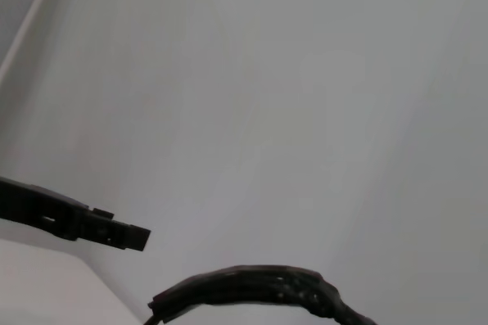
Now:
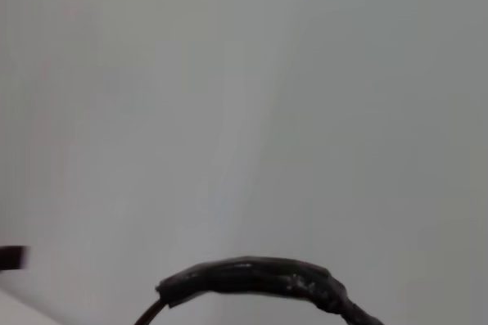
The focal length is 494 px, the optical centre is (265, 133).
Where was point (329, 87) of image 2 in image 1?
[469, 158]
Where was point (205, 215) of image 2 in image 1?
[305, 251]
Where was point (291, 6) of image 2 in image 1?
[446, 68]
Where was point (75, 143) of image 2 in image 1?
[195, 147]
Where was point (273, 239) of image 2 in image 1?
[371, 296]
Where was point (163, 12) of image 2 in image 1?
[310, 46]
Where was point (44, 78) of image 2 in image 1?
[182, 82]
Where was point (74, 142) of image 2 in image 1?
[194, 145]
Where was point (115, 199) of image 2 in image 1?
[219, 209]
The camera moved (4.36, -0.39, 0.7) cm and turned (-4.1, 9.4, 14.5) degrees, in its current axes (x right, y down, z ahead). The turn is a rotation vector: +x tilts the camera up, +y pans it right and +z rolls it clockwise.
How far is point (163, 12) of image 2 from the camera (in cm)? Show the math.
In image 1: (310, 46)
Lens distortion: small
Without the rotation = (310, 46) rotated by (4.1, -9.4, -14.5) degrees = (201, 11)
Disparity in x = 201 - 163 = 38 px
Pixels from centre = 201 - 265 = -64 px
Depth = (focal length * move right - pixels from centre * move ahead) / disparity = (494 * 4.36 - (-64) * 0.7) / 38 = (2153.84 - (-44.8)) / 38 = 2198.64 / 38 = 57.9 cm
